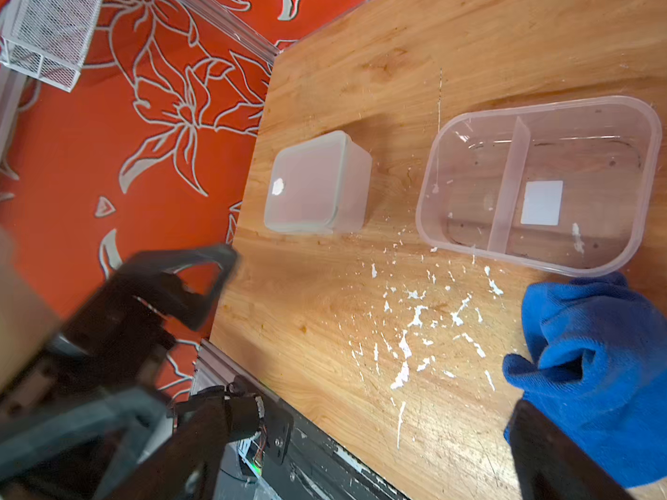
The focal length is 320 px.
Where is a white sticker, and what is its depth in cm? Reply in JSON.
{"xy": [543, 192], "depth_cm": 33.6}
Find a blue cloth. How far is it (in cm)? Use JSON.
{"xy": [612, 378], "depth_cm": 19.8}
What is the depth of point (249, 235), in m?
0.749
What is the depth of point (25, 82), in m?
0.556
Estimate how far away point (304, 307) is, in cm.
55.8
